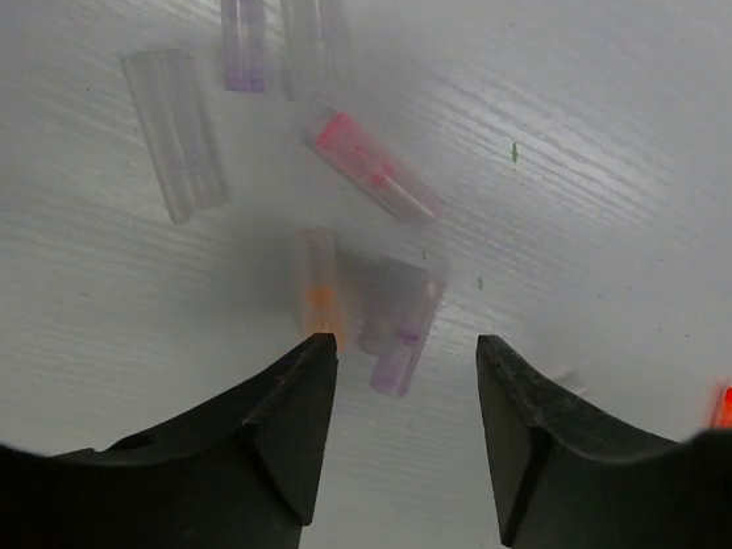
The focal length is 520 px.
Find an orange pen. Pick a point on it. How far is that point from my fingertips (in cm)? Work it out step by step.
Where the fingertips would meet: pixel (404, 344), depth ≈ 14.9 cm
Orange pen: pixel (317, 250), depth ≈ 15.5 cm
Ahead = object depth - fingertip depth = 15.5 - 14.9 = 0.6 cm
Right of the fingertips ≈ -2.6 cm
Down from the fingertips ≈ -2.7 cm
Straight-line distance = sqrt(ahead^2 + right^2 + down^2) = sqrt(0.6^2 + (-2.6)^2 + (-2.7)^2) = 3.8 cm
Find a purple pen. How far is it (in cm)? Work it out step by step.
Location: (244, 20)
Opposite edges: (223, 29), (265, 27)
Apparent size = sqrt((265 - 223)^2 + (29 - 27)^2) = 42 px
Real size ≈ 1.0 cm
Distance = focal length * real size / apparent size = 520 * 1.0 / 42 = 12.4 cm
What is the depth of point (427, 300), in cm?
16.9
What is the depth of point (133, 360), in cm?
15.5
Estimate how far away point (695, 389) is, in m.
0.21
